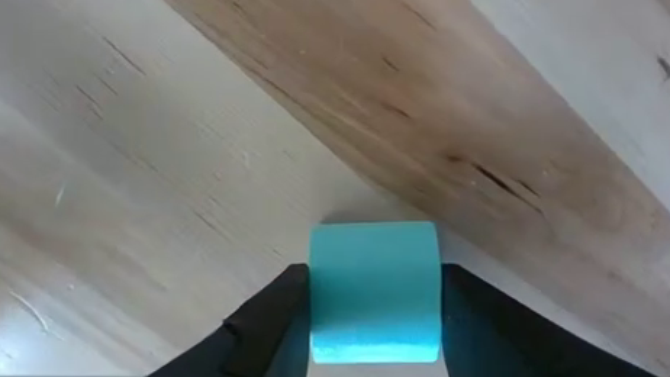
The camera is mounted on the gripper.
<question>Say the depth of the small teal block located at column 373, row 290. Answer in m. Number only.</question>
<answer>0.105</answer>
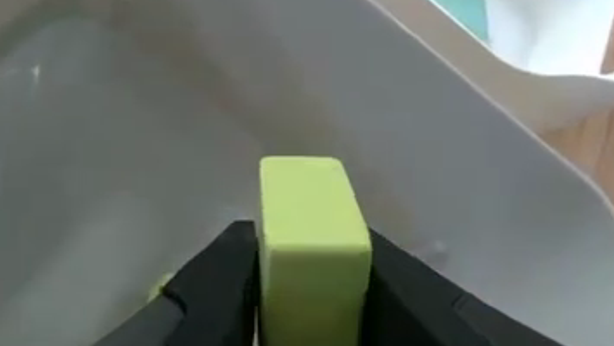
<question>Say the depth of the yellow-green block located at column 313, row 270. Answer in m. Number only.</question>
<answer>0.081</answer>
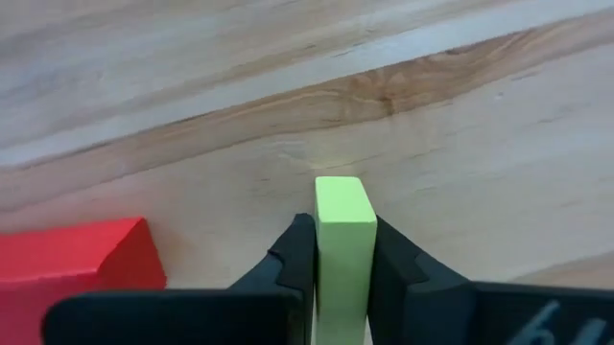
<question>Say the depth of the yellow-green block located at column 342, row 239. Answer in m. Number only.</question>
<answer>0.078</answer>
